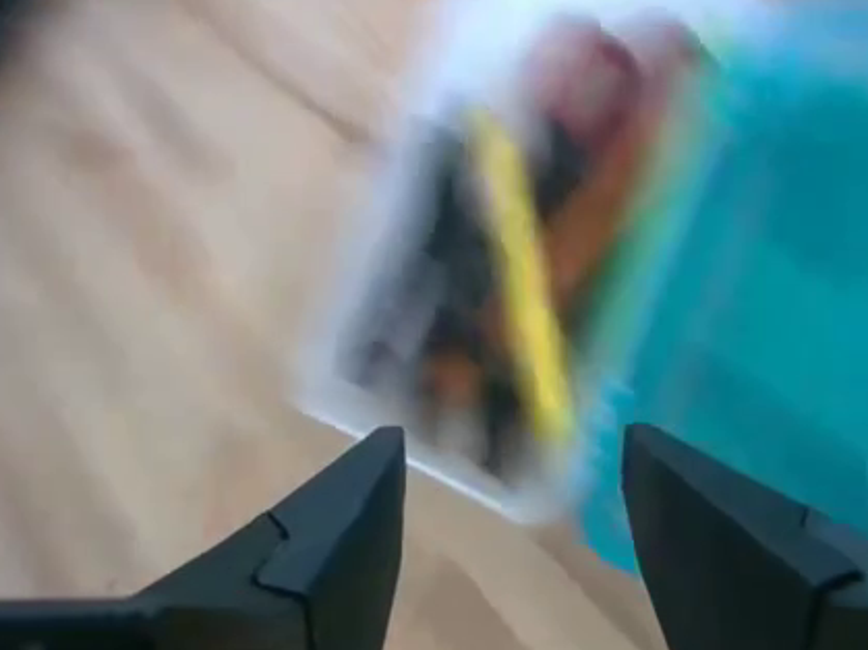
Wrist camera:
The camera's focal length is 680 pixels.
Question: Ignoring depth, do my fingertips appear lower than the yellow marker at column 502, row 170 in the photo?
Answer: yes

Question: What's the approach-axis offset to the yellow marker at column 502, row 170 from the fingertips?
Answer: approximately 8.4 inches

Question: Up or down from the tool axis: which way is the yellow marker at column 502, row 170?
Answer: up

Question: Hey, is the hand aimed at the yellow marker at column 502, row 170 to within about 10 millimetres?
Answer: no

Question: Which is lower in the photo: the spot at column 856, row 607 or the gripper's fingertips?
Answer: the spot at column 856, row 607

